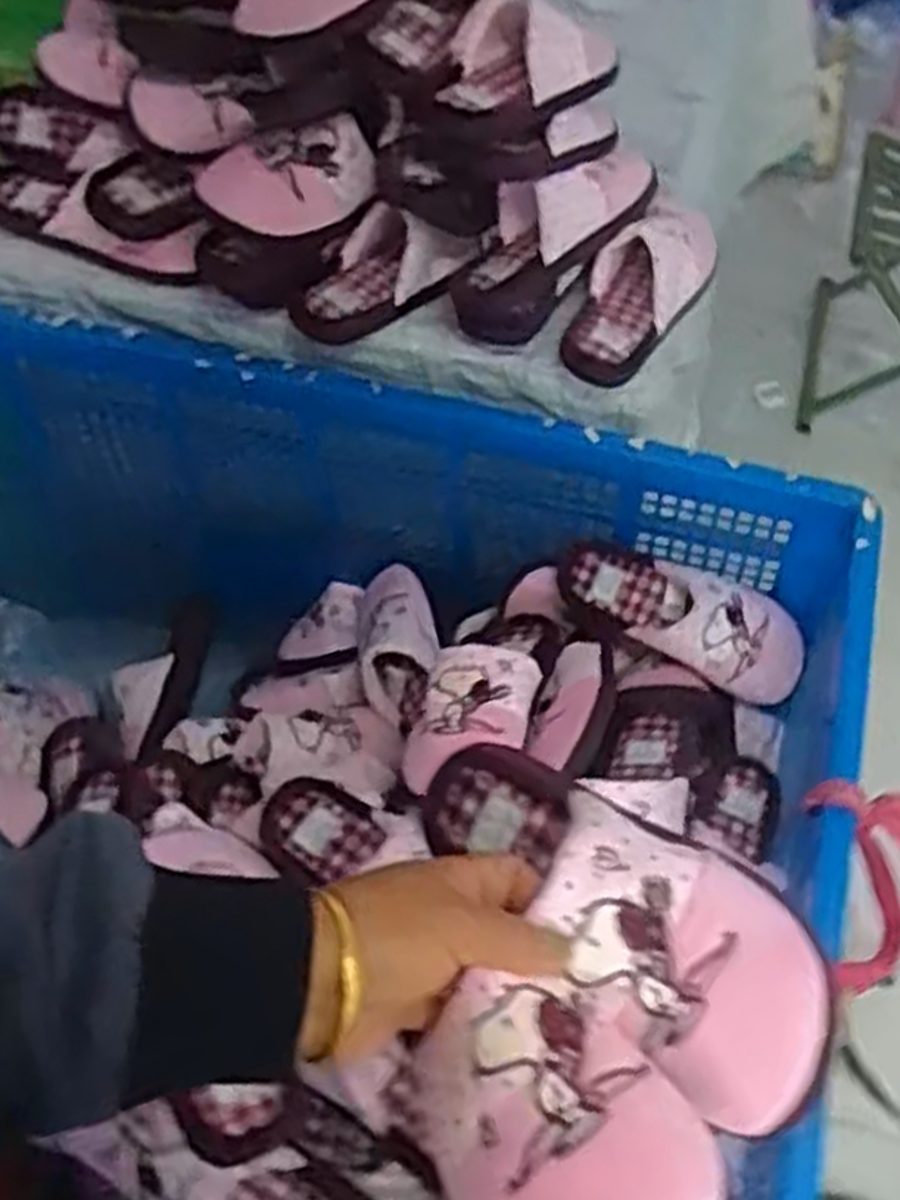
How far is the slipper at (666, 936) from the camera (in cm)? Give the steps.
Edge pixels: (568, 828), (817, 1084)
Physical span across the view ≈ 16.7 cm
Span in pixels = sqrt((817 - 568)^2 + (1084 - 828)^2) = 357 px
Focal length ≈ 1150 px
Distance from the camera = focal length * physical span / span in pixels = 1150 * 16.7 / 357 = 53.8 cm
